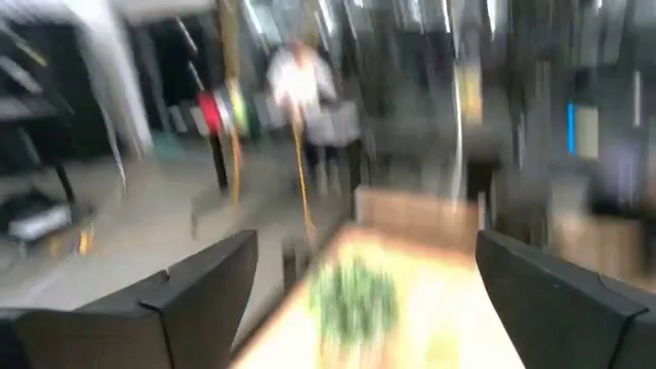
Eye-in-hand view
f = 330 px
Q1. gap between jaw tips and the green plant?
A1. 33.8 centimetres

